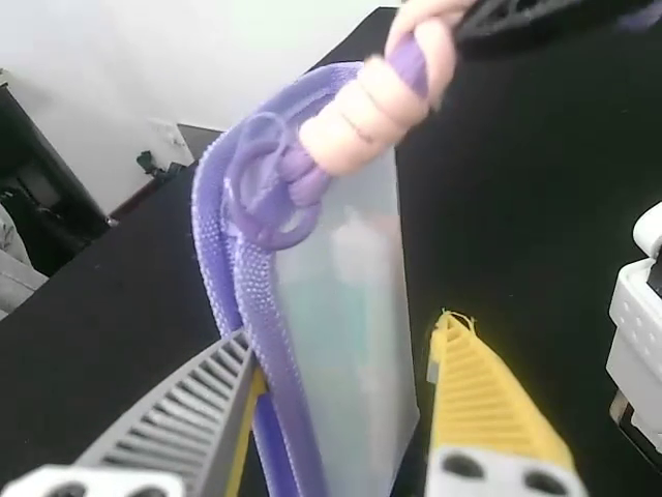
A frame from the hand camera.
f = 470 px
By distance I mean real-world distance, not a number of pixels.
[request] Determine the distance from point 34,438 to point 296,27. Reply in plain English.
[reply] Approximately 36.8 in.
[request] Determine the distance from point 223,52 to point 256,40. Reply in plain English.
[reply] Approximately 5.4 in.
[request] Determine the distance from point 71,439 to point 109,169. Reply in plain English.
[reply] Approximately 60.1 in.
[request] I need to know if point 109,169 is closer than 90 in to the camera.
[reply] yes
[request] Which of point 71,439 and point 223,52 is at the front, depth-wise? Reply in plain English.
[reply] Point 71,439.
